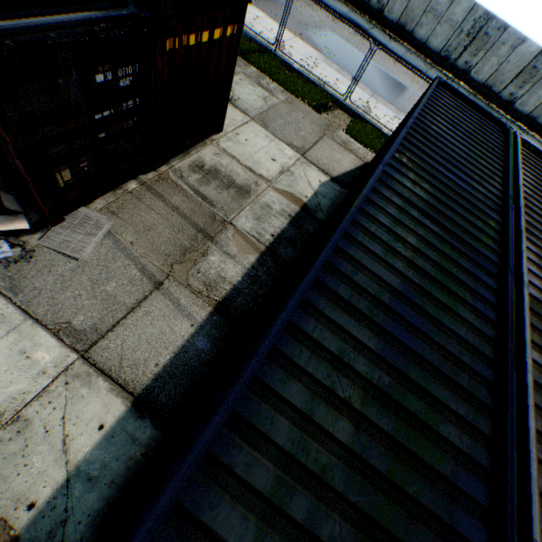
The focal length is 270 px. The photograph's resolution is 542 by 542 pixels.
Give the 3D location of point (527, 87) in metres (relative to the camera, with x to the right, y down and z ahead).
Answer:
(16.87, -12.07, 17.84)

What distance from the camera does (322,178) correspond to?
28.3ft

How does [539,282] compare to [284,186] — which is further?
[284,186]

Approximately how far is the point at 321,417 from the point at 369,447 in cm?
47

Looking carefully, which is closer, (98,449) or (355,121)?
(98,449)

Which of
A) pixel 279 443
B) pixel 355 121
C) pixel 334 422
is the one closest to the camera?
pixel 279 443

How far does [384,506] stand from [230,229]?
551cm

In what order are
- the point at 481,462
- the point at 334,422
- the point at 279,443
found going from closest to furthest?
the point at 279,443, the point at 334,422, the point at 481,462

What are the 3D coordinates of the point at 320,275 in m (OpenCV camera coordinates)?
(0.53, 0.05, 2.91)

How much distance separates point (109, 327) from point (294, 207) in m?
5.27

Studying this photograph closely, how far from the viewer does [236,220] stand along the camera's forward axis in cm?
666

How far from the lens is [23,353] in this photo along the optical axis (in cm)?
408

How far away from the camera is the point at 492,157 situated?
20.7ft

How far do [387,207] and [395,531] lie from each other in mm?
3517

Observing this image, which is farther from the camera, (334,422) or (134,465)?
(134,465)

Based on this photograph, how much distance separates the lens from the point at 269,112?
9.48 meters

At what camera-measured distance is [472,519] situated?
2.21m

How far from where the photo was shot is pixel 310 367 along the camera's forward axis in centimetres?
238

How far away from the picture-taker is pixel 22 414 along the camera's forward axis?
3760 mm

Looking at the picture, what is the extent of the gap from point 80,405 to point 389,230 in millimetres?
5130

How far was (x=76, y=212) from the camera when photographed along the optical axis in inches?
213

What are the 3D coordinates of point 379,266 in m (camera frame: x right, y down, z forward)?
(1.32, -0.06, 3.29)

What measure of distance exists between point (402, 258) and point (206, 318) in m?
3.60
